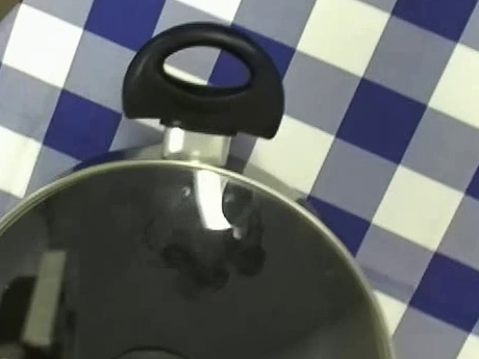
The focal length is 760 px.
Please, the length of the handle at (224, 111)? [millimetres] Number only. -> 77
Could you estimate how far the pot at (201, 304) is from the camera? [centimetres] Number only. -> 40
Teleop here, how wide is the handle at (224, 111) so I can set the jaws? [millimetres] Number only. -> 55
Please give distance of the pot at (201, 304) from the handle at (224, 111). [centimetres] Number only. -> 10
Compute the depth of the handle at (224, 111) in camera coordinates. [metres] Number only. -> 0.39
